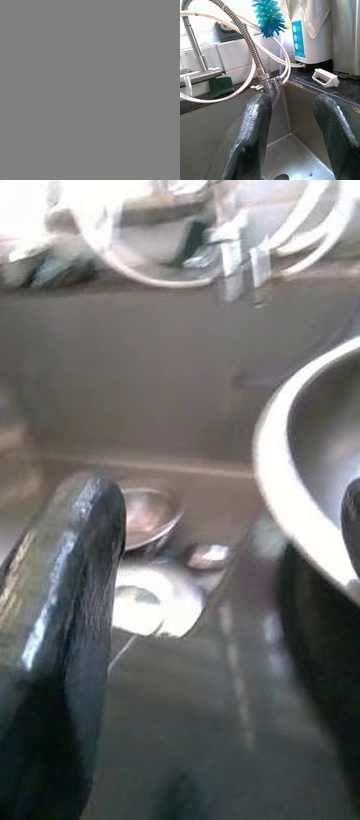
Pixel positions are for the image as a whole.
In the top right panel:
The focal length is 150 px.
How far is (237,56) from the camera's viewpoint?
457 mm

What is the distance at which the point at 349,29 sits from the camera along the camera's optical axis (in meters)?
0.313

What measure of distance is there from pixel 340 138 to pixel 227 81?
0.419 meters

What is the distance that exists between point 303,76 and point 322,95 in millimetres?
343

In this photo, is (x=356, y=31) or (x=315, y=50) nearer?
(x=356, y=31)

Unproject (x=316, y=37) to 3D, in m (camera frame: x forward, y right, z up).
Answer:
(0.381, 0.122, 0.139)

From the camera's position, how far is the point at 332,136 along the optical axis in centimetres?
7.3

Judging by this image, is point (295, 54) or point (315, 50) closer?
point (315, 50)

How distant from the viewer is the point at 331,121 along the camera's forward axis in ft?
0.239

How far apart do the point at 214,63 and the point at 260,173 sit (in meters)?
0.398

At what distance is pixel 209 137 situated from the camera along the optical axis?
42.7cm

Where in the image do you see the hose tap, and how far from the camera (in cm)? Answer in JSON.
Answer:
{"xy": [269, 80], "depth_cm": 32.3}

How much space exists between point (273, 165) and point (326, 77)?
0.306m

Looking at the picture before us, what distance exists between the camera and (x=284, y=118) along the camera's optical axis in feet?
1.703

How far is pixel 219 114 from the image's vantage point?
42.0cm

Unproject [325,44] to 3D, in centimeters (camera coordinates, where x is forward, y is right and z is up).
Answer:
(39.8, 15.4, 12.5)

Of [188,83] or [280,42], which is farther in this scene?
[280,42]

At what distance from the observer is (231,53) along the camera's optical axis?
447 mm
